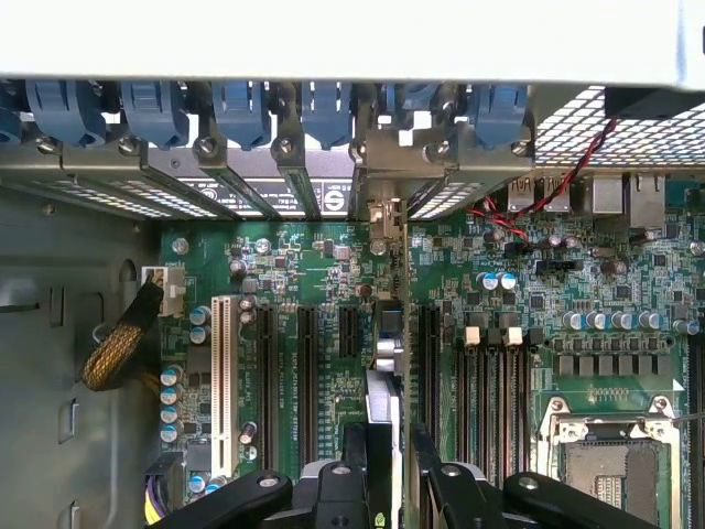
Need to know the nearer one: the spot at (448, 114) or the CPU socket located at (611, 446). Closer: the spot at (448, 114)
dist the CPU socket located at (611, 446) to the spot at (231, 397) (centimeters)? Best guess: 19.6 centimetres.
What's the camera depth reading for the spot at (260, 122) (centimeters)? Its depth is about 9.9 centimetres.
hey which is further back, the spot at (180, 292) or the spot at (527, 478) It would be the spot at (180, 292).
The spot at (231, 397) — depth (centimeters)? Roughly 20.9 centimetres from the viewpoint.
